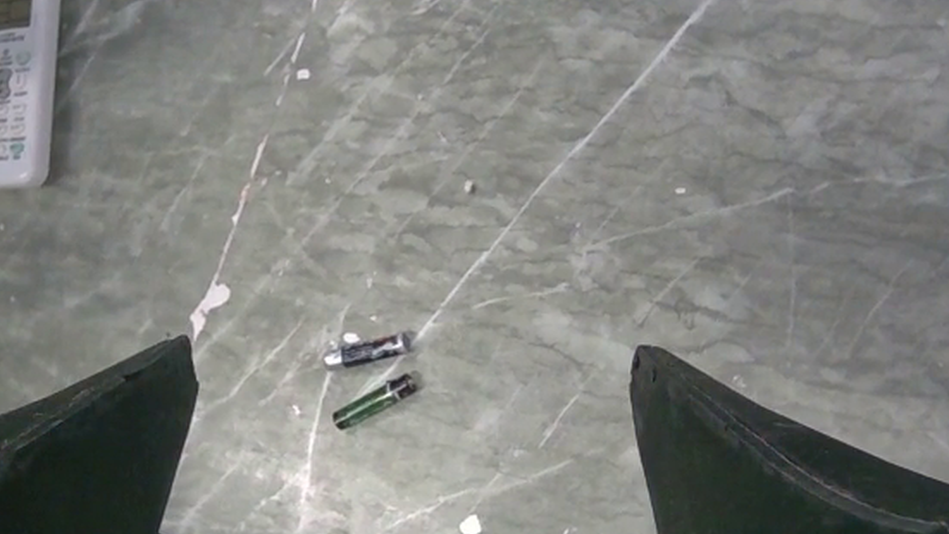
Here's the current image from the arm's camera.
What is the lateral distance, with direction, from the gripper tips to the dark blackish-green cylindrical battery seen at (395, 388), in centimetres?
1.5 cm to the left
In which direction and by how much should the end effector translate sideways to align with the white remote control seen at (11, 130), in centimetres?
23.6 cm to the left
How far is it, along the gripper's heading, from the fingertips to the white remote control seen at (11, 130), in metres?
Approximately 0.245 m
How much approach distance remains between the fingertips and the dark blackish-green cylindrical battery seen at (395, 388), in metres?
Approximately 0.102 m
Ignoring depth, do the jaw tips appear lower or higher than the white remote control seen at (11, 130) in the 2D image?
Lower
